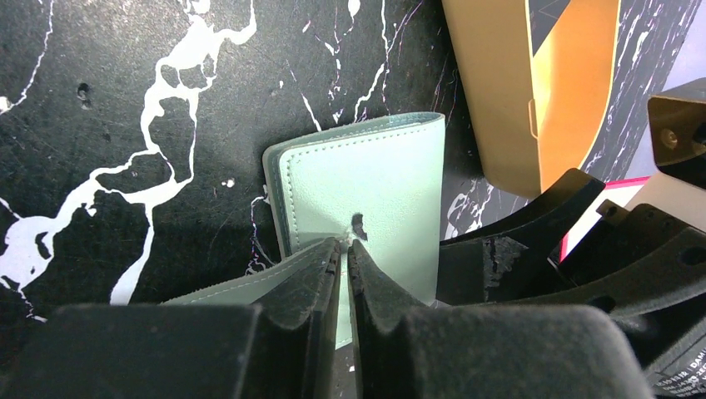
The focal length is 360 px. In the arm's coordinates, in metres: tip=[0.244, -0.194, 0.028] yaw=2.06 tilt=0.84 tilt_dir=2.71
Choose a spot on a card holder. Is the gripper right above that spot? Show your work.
Card holder: at (375, 183)
Going straight down, the gripper lands at: (315, 230)
Error right in the image ≈ 0.015 m
Error up in the image ≈ 0.025 m
Image right, in the arm's axes = (cos(yaw), sin(yaw)) = (cos(2.06), sin(2.06)) = (-0.470, 0.883)
Image up, in the arm's axes = (-sin(yaw), cos(yaw)) = (-0.883, -0.470)
Move = error right · image right + error up · image up = 0.015 · (-0.470, 0.883) + 0.025 · (-0.883, -0.470) = (-0.029, 0.001) m
Target = tip + move = (0.244, -0.194) + (-0.029, 0.001) = (0.215, -0.193) m
Distance to move = √((-0.029)² + 0.001²) = 0.029 m
Lined up (within 0.02 m)? 0.029 ≥ 0.02, so no
